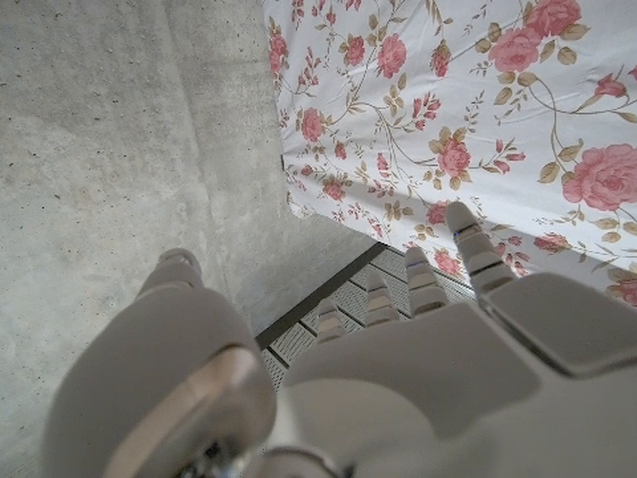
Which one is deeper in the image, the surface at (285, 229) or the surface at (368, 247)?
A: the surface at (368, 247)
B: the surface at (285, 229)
A: the surface at (368, 247)

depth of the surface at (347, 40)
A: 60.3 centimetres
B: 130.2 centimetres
A: 60.3 centimetres

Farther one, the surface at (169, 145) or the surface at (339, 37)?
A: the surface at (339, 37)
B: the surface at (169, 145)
B: the surface at (169, 145)

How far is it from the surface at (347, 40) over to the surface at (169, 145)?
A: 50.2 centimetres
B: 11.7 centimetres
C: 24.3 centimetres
A: 50.2 centimetres

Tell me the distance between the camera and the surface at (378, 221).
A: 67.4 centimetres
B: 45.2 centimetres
A: 67.4 centimetres

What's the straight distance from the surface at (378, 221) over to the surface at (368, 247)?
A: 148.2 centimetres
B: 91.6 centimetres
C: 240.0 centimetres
B: 91.6 centimetres

